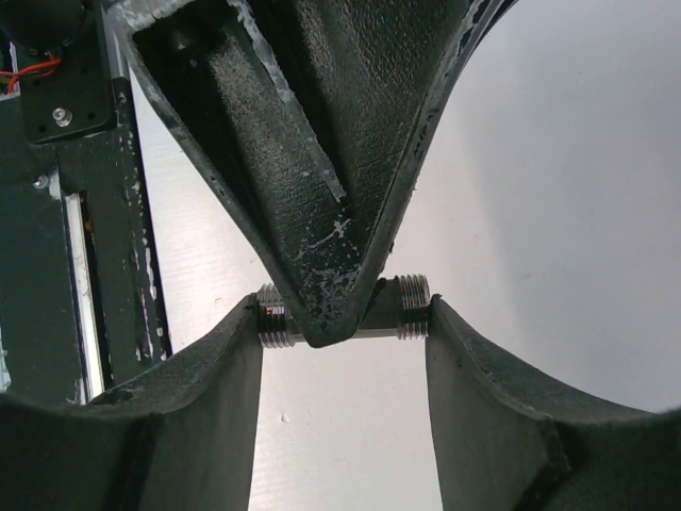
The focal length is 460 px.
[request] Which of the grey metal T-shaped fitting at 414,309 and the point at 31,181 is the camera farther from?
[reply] The point at 31,181.
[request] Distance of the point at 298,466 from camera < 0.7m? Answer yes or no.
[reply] Yes.
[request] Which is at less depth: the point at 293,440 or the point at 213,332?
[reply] The point at 213,332.
